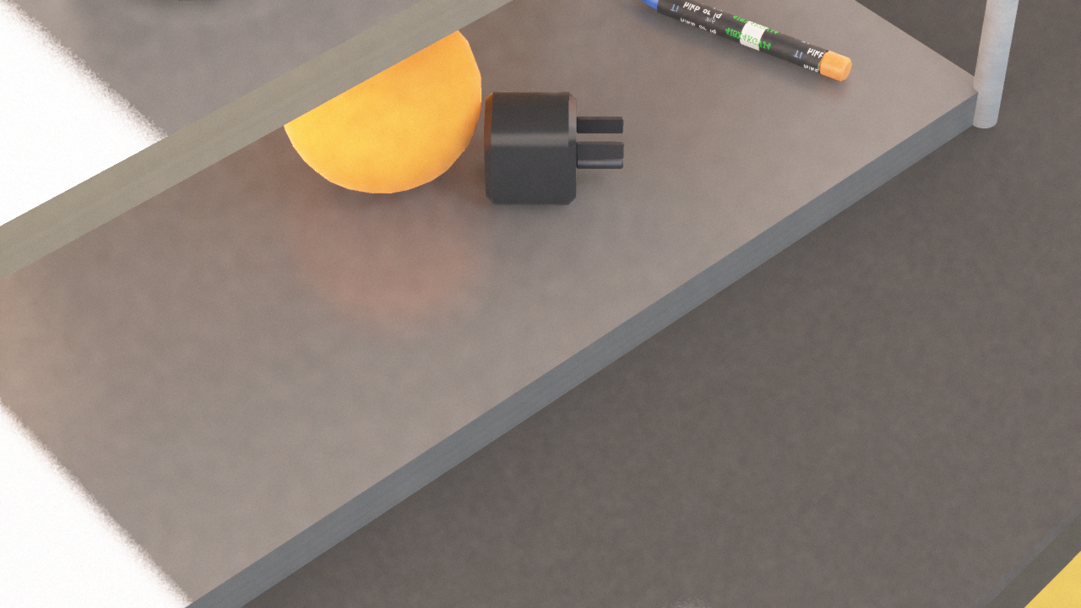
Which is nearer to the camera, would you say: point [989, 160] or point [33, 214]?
point [33, 214]
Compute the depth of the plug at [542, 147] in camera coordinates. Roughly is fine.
about 30 inches
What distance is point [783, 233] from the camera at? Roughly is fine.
about 30 inches
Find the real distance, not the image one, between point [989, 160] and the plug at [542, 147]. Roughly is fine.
about 7 inches
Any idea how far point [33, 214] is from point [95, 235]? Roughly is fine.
about 9 inches
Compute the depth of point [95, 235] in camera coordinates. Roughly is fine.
about 30 inches
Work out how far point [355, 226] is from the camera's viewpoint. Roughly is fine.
about 30 inches
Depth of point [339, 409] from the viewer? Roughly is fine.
about 28 inches
